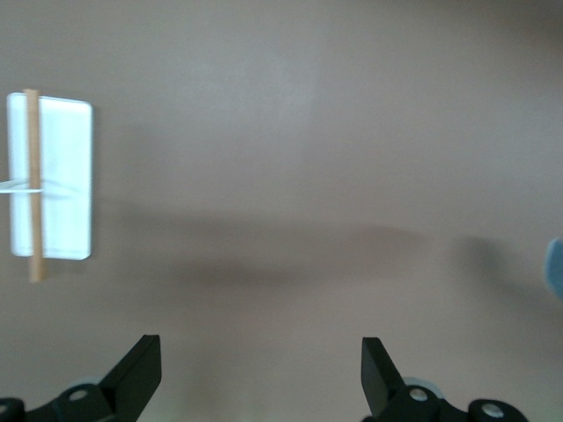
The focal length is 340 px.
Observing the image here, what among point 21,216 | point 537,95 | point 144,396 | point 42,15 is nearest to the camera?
point 144,396

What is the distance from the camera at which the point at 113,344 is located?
0.571m

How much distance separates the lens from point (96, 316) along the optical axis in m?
0.558

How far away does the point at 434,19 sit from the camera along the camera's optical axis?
1.760 ft

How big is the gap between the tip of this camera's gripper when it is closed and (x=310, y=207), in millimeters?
417

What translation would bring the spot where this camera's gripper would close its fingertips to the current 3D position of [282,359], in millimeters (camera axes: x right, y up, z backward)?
(8, -201, -455)

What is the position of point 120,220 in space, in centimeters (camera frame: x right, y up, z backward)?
(-25.7, -0.8, -53.4)

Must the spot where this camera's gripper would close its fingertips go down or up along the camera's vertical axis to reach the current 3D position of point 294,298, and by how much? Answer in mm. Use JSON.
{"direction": "down", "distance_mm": 85}

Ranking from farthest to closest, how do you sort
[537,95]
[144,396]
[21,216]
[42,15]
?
1. [537,95]
2. [21,216]
3. [42,15]
4. [144,396]

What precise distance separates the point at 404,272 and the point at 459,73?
351 millimetres

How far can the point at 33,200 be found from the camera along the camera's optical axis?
419mm

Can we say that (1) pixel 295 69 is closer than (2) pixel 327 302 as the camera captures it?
Yes

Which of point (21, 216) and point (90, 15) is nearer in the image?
point (90, 15)

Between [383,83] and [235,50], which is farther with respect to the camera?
[383,83]

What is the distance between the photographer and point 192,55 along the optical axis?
50.1 centimetres

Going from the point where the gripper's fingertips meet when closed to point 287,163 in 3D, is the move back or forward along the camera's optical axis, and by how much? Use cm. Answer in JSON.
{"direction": "forward", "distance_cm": 38.6}

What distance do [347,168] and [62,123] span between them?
1.440ft

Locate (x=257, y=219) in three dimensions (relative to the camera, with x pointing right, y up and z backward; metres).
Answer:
(-0.044, -0.007, -0.562)

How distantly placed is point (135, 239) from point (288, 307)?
281mm

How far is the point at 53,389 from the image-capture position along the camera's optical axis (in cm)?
57.3

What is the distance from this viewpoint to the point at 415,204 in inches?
23.40

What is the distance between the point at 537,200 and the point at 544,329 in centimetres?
27.1

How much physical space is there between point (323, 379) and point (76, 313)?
1.471 ft

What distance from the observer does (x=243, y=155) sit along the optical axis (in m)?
0.539

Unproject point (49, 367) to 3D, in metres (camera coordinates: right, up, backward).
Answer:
(-0.392, -0.256, -0.565)

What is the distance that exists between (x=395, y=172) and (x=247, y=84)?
0.925 feet

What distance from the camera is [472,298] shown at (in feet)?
2.128
